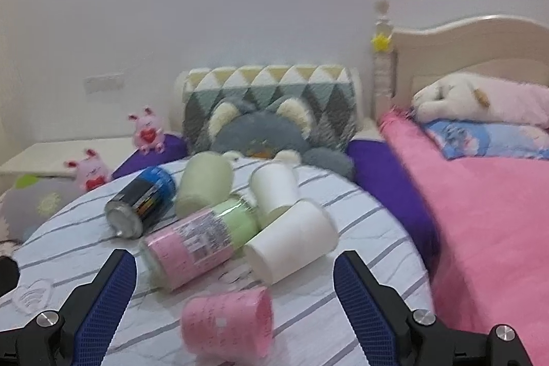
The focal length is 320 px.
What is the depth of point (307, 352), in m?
0.239
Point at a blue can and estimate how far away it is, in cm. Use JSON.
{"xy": [146, 197], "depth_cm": 41.9}
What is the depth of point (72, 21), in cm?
129.7
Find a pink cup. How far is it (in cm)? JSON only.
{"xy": [232, 327], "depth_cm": 21.8}
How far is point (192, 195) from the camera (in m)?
0.406
